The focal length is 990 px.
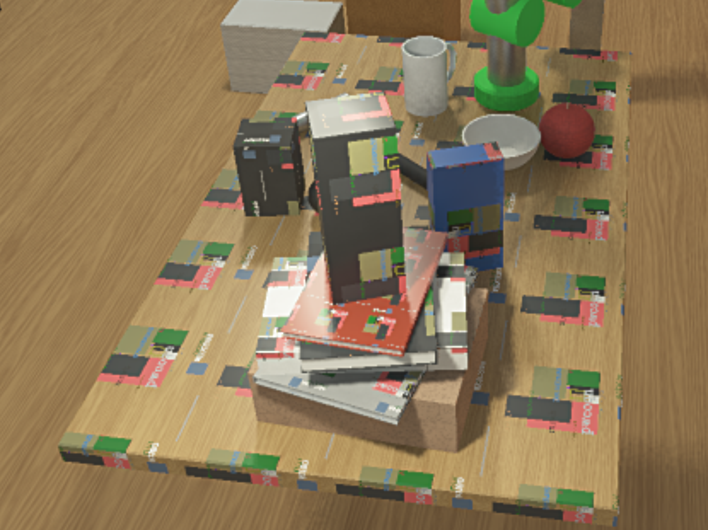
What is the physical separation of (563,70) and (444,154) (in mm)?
556

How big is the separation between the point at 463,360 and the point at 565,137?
1.639 feet

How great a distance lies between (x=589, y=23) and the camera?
262.7 centimetres

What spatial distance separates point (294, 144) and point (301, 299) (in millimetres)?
361

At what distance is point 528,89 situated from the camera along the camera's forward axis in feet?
5.005

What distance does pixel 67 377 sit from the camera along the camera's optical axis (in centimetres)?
215.1

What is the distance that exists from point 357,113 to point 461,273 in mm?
252

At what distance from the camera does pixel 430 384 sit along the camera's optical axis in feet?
3.371

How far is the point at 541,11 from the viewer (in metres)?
1.471

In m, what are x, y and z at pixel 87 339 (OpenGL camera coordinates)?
(-0.562, -0.156, -2.230)

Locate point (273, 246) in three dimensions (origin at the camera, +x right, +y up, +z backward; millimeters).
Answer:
(-105, 26, -1337)

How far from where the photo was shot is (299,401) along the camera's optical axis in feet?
3.511

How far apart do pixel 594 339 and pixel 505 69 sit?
1.749 feet

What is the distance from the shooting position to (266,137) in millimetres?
1325

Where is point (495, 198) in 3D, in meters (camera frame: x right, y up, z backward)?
(0.170, 0.080, -1.190)

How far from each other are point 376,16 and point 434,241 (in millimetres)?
1790

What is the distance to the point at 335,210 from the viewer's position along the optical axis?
3.102 feet

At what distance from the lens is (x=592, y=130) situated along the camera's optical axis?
55.08 inches
